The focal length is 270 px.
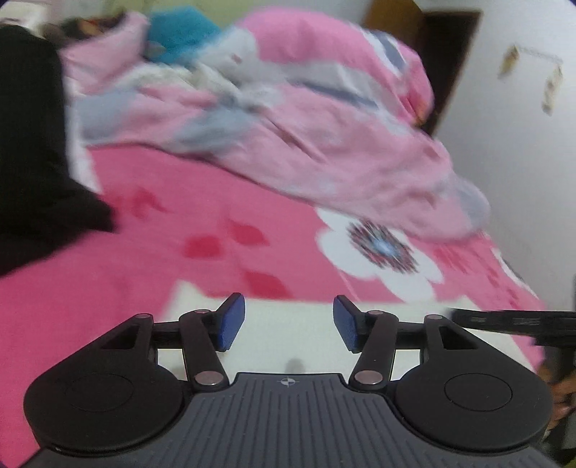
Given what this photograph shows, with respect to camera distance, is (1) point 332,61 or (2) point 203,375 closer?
(2) point 203,375

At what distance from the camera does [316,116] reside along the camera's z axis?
1.791 feet

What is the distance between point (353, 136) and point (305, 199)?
0.21m

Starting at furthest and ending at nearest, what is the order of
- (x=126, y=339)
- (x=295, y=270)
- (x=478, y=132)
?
(x=478, y=132) → (x=295, y=270) → (x=126, y=339)

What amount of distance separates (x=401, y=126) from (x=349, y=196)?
287mm

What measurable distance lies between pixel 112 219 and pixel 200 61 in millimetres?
605

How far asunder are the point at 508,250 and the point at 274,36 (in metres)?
1.57

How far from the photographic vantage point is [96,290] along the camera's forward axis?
7.35 inches

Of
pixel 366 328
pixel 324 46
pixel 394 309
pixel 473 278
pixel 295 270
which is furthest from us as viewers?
pixel 324 46

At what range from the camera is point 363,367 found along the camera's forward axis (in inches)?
2.58

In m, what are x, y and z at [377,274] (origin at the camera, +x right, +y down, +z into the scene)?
(0.124, 0.052, 0.363)

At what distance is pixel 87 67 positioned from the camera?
1.482 ft

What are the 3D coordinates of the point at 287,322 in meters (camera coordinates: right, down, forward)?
(-0.001, 0.069, 0.213)

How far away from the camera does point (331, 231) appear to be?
41.4cm

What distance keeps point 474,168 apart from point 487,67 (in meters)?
0.83

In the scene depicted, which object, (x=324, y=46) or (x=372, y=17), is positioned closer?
(x=324, y=46)

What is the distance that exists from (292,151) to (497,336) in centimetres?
45.9

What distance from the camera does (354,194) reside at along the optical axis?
48.8 centimetres

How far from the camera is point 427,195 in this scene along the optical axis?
542mm

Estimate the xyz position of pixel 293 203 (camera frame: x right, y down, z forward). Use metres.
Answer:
(0.008, -0.057, 0.444)

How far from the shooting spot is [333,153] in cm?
54.1

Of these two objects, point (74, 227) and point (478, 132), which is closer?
point (74, 227)

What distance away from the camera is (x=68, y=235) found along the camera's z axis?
208 millimetres
